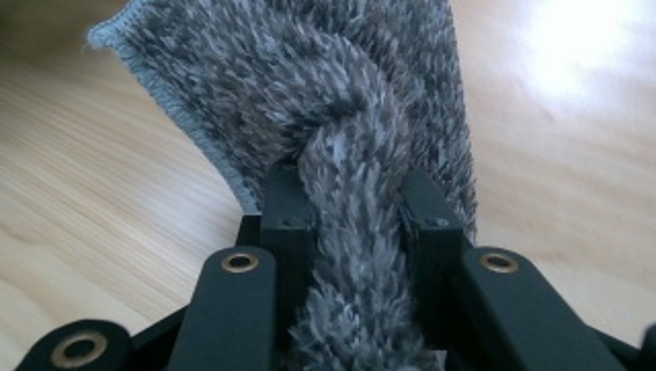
Question: What's the range from the camera to the surface at (458, 222)?
Answer: 7.9 centimeters

Question: What's farther from the viewpoint: the surface at (441, 259) or the surface at (210, 91)?
Answer: the surface at (210, 91)

Question: Depth of the surface at (224, 109) from the viewer?
Answer: 10.2 centimeters

Question: How far is the surface at (458, 222) away from the surface at (210, 91)?
Answer: 6.2 centimeters

Question: Compare the depth of the surface at (269, 175) and the surface at (203, 285); which is closer to the camera?
Answer: the surface at (203, 285)

